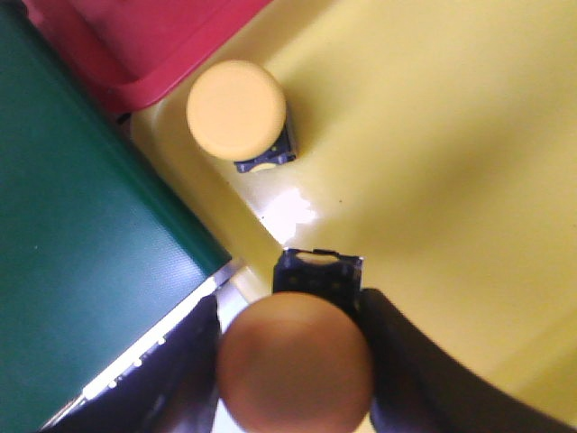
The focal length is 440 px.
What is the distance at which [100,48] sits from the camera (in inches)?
9.75

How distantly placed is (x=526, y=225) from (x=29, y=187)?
23.3 cm

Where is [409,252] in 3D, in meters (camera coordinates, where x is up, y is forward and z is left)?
(-0.024, 0.235, -0.065)

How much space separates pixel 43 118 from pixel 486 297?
0.734 feet

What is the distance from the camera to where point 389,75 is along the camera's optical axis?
9.30 inches

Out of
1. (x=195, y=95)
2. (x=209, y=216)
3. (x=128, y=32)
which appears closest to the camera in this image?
(x=195, y=95)

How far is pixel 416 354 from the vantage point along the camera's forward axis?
0.081 metres

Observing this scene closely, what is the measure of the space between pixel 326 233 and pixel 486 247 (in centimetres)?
8.2

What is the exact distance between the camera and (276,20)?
0.735 feet

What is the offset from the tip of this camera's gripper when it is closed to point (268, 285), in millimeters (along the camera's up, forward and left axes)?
(-7, 100, 12)

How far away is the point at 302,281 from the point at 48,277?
125mm

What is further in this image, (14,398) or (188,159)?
(188,159)

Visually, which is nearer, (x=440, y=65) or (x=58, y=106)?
(x=58, y=106)

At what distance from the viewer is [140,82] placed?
0.725 ft

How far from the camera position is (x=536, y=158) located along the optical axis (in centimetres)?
22.7

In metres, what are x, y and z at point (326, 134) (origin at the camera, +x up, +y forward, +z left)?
(0.039, 0.241, -0.022)

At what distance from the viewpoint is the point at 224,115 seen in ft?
0.554

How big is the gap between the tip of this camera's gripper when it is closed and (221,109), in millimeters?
91

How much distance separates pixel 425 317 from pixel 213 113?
15.2cm

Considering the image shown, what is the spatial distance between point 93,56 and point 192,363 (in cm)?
20.6

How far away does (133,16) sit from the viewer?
0.827 feet

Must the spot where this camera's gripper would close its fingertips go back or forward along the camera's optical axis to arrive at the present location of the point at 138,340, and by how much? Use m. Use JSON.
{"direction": "forward", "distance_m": 0.064}

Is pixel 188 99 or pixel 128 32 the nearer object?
pixel 188 99

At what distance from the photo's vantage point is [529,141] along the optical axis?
22.8cm

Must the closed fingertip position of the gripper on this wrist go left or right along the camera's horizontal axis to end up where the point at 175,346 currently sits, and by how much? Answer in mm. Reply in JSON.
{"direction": "left", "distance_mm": 24}

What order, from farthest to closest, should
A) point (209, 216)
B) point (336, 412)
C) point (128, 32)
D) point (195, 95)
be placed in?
point (128, 32)
point (209, 216)
point (195, 95)
point (336, 412)

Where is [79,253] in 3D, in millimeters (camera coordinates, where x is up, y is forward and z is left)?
(-20, 183, 84)
